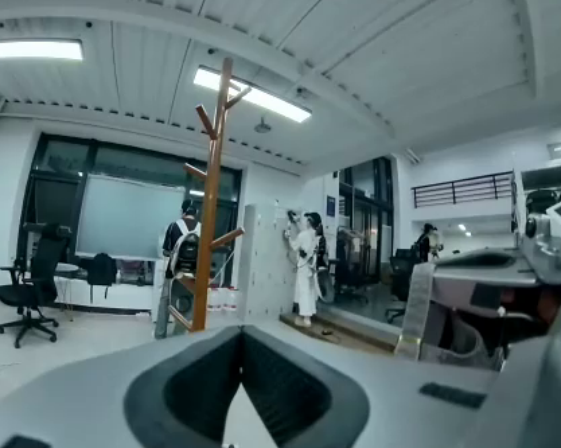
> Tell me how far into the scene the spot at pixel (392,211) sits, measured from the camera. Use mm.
approximately 6455mm
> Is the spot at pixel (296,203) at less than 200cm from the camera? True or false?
false
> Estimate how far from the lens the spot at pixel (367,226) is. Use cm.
approximately 550.0cm
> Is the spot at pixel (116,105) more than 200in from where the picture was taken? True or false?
false
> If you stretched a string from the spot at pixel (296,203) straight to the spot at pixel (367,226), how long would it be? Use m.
approximately 2.757m
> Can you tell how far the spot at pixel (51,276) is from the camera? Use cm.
approximately 105.1cm
